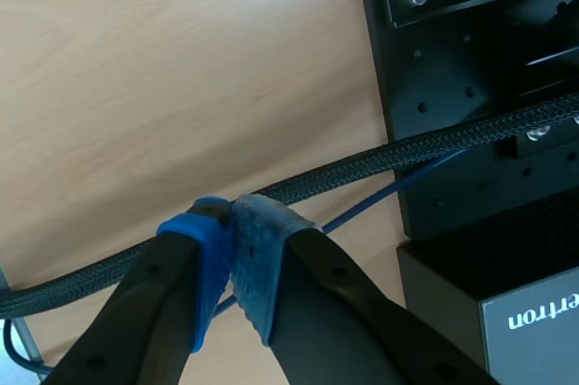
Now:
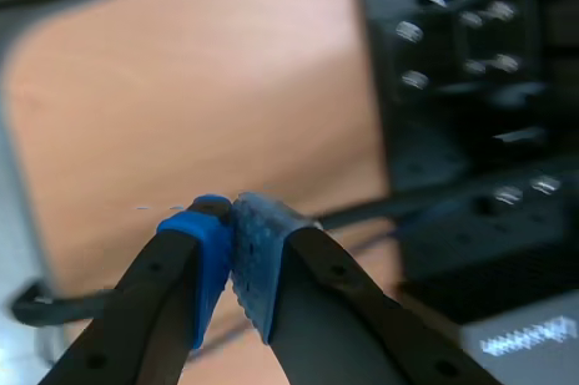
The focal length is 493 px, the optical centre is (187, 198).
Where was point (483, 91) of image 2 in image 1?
[504, 3]
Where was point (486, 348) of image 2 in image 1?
[512, 324]
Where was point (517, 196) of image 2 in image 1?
[544, 131]
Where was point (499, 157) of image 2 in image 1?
[527, 86]
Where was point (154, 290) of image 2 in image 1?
on the gripper
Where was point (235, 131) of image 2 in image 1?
[198, 79]
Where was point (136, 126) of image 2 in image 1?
[76, 83]
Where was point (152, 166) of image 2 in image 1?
[101, 129]
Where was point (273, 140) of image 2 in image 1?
[246, 86]
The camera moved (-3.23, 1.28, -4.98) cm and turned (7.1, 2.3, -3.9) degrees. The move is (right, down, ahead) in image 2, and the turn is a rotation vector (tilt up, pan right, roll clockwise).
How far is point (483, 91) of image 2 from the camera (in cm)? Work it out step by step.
Match in image 1: (504, 3)
Lens distortion: small
Without the rotation = (504, 3) rotated by (-7.1, -2.3, 3.9) degrees = (476, 94)
Disparity in x = 476 − 483 = -7 px, too small to triangulate
Depth by eye ≈ 32.9 cm
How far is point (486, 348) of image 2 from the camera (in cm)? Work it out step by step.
Match in image 1: (512, 324)
Lens distortion: small
Without the rotation = (512, 324) rotated by (-7.1, -2.3, 3.9) degrees = (486, 409)
Disparity in y = 409 − 348 = 61 px
Pixels from centre = 409 − 198 = 211 px
Depth = (focal length × move down − pixels from centre × move ahead) ÷ disparity = (493 × 1.28 − 211 × (-4.98)) ÷ 61 = (631.04 − (-1050.78)) ÷ 61 = 1681.82 ÷ 61 = 27.6 cm
